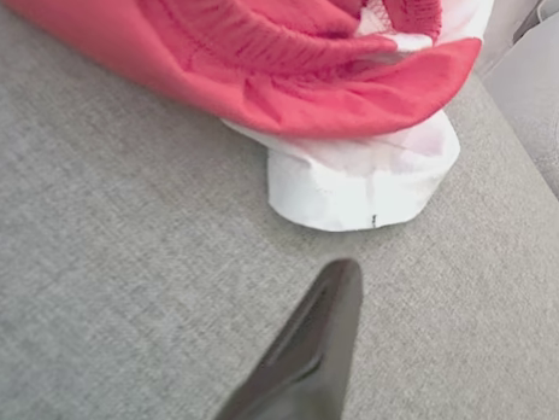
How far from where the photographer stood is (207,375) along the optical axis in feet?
0.52

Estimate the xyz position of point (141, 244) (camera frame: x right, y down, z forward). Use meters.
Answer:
(-0.033, 0.009, 0.164)

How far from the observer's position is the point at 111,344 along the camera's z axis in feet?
0.49

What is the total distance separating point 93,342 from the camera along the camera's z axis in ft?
0.49

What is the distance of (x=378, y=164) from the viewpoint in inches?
8.15

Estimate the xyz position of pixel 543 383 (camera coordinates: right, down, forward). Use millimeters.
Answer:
(117, 80, 248)

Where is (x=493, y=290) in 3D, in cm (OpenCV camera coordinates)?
(9.4, 3.6, 25.4)

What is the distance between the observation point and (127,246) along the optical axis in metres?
0.16

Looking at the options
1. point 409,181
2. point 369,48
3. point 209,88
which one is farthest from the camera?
point 409,181

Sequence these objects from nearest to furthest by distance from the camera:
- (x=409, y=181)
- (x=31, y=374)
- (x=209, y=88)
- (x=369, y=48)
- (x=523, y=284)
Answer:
(x=31, y=374) < (x=209, y=88) < (x=369, y=48) < (x=409, y=181) < (x=523, y=284)

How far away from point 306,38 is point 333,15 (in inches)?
0.93

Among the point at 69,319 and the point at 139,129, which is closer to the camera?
the point at 69,319

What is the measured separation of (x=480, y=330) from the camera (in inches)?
9.22

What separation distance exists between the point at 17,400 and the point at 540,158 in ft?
1.82

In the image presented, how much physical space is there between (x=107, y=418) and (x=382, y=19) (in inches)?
6.42

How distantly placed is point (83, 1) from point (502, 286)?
19.8 centimetres

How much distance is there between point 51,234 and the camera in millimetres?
153

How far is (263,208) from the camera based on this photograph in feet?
0.63

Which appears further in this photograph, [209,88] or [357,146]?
[357,146]

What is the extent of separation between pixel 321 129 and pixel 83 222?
2.55 inches

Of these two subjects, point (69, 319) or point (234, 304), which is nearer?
point (69, 319)

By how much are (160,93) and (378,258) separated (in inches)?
3.60

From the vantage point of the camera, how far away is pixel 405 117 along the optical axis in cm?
19.3
